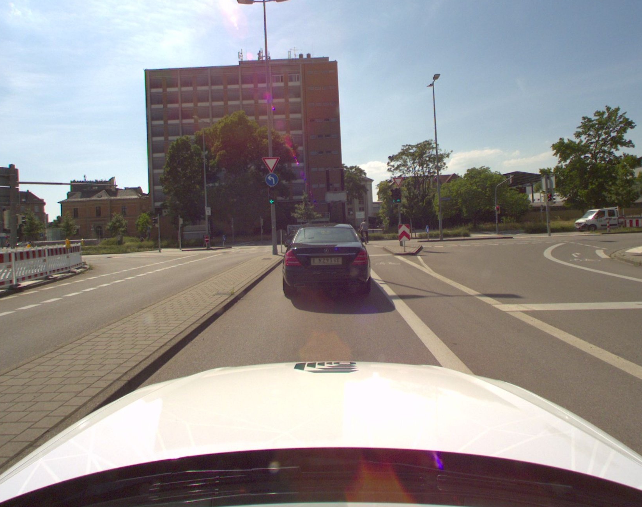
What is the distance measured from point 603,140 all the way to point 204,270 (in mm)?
57179

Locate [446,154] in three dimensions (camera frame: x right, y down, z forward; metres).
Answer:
(24.04, -18.77, 70.94)

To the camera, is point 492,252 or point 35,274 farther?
point 492,252

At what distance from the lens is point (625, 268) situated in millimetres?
11102

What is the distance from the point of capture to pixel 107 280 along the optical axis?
12.3 m

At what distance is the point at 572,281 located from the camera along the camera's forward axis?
30.2 feet

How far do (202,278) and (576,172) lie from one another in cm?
5181

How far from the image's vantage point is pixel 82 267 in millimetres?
17056

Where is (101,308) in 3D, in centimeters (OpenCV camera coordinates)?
(-428, 103, 746)

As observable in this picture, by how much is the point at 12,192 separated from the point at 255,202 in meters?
33.9

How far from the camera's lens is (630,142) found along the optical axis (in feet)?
150

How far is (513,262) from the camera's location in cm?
1307

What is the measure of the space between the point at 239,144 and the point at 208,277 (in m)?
48.5

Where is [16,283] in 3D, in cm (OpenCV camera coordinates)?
(-881, 84, 1104)

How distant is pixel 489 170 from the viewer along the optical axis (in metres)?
48.9

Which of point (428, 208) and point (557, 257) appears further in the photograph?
point (428, 208)

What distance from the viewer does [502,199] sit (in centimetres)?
4873

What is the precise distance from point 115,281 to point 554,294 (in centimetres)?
1192

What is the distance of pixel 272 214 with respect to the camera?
57.0m

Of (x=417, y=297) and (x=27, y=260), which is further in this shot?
(x=27, y=260)

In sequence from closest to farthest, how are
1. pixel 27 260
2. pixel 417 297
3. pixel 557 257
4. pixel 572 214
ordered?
pixel 417 297
pixel 27 260
pixel 557 257
pixel 572 214

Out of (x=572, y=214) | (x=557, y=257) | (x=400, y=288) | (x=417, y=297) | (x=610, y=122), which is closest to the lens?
(x=417, y=297)

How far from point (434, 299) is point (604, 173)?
50454 mm
